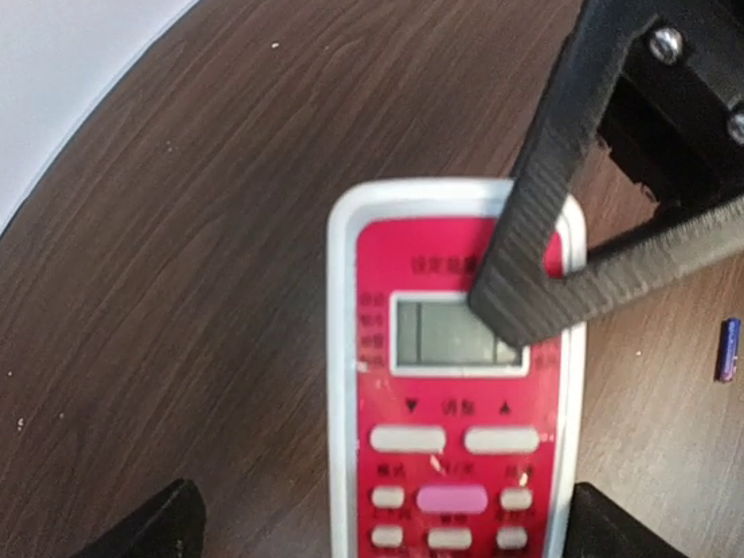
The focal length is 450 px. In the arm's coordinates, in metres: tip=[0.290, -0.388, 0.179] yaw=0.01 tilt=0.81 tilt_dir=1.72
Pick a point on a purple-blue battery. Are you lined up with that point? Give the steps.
Purple-blue battery: at (728, 358)
Going straight down, the gripper lands at: (382, 513)
Gap right in the picture ≈ 0.208 m
Gap up in the picture ≈ 0.054 m
Picture right, in the arm's axes = (cos(yaw), sin(yaw)) = (cos(0.01), sin(0.01)) = (1.000, 0.010)
Picture up, in the arm's axes = (-sin(yaw), cos(yaw)) = (-0.010, 1.000)
Move = gap right × picture right + gap up × picture up = 0.208 × (1.000, 0.010) + 0.054 × (-0.010, 1.000) = (0.207, 0.056) m
New position = tip + move = (0.290, -0.388) + (0.207, 0.056) = (0.497, -0.332) m
Distance to move = √(0.207² + 0.056²) = 0.214 m
Lined up (within 0.02 m)? 0.214 ≥ 0.02, so no
